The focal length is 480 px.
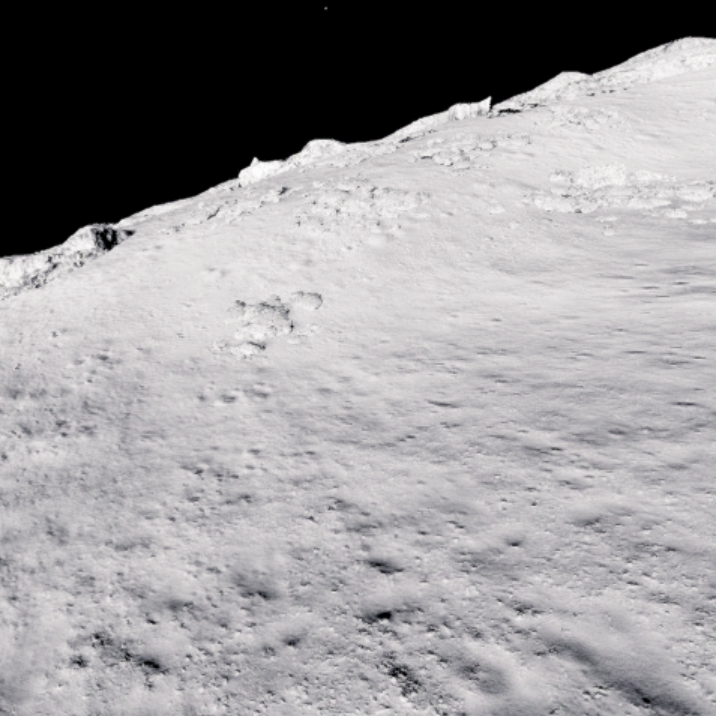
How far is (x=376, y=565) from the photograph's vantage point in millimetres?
8558

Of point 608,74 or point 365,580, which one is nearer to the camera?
point 365,580

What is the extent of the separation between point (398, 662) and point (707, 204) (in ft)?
91.8

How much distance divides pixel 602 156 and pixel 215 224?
25809 millimetres

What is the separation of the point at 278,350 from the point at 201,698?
43.0ft

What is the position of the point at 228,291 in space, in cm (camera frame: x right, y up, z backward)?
(-662, 334, -2396)

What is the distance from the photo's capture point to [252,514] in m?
10.3

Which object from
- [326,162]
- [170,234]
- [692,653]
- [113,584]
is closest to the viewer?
[692,653]

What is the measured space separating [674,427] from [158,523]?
1158 centimetres

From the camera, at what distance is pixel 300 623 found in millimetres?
7580

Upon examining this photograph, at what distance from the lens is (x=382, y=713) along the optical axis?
612 cm

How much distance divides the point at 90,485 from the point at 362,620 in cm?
872

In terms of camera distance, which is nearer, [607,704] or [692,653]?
[607,704]

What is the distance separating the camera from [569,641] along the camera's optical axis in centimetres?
677

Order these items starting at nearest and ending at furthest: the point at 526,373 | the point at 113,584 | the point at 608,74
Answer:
the point at 113,584 → the point at 526,373 → the point at 608,74

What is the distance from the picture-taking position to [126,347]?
20515 millimetres

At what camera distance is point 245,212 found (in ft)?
110

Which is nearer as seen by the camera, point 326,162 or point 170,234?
point 170,234

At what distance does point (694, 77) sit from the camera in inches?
1844

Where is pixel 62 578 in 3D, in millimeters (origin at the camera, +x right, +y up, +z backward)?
(-6087, -4534, -9166)

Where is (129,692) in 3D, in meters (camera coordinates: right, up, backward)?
(-3.46, -5.07, -6.78)

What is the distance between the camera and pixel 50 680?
7112 millimetres

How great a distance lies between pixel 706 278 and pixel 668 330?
196 inches
